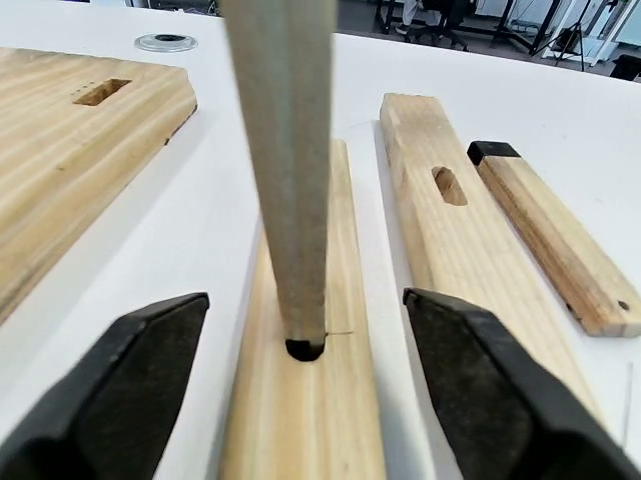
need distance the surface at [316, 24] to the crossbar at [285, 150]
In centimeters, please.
1.7
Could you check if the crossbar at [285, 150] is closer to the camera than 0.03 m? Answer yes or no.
No
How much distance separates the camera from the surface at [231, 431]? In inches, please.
3.4
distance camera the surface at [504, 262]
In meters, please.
0.135
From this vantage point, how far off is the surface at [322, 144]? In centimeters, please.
5.0
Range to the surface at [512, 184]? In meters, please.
0.187
